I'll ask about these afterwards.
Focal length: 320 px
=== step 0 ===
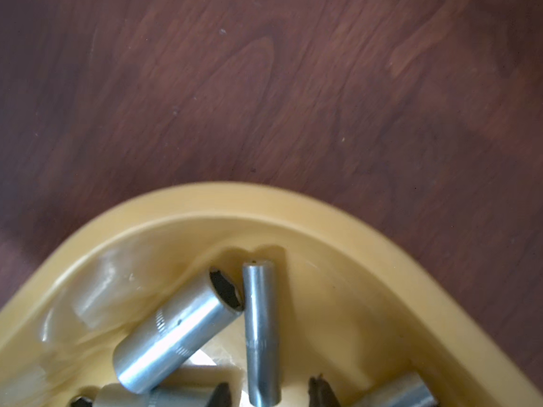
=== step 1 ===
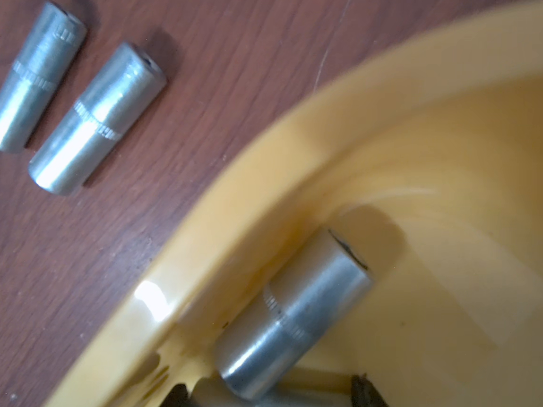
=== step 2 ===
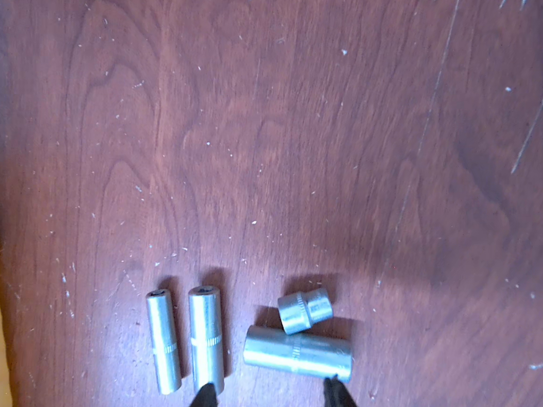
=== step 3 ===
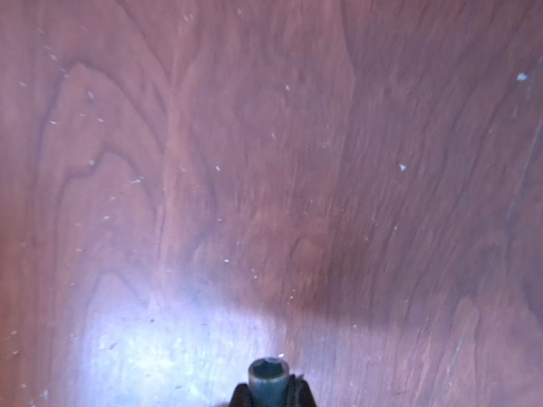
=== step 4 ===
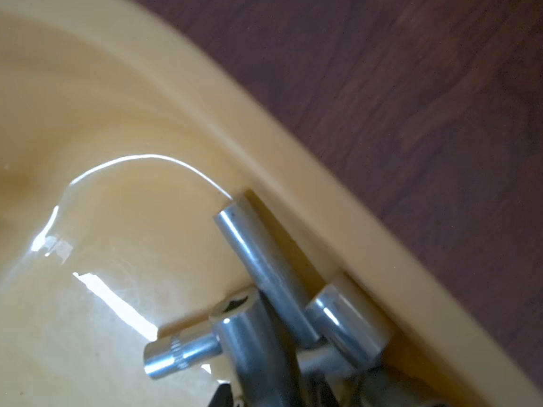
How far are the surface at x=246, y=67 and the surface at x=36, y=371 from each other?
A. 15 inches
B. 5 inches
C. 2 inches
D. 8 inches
B
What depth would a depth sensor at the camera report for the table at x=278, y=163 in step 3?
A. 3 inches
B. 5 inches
B
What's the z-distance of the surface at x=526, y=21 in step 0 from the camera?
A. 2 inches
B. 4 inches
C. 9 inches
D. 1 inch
B
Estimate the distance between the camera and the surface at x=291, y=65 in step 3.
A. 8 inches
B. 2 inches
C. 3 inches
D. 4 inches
D
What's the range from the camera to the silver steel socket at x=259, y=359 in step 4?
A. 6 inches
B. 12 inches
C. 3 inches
C
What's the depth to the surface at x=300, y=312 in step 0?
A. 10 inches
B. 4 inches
B
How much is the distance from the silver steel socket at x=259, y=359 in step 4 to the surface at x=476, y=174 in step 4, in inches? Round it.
3 inches.
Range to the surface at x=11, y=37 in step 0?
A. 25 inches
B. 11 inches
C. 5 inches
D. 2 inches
C
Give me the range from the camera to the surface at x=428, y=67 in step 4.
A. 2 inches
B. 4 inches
B
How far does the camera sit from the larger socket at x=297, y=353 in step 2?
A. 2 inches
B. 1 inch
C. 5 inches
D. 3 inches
C
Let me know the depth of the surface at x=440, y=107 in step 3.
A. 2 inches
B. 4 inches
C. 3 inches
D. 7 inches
B
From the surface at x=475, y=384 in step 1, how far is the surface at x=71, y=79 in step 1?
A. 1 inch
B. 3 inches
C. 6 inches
C
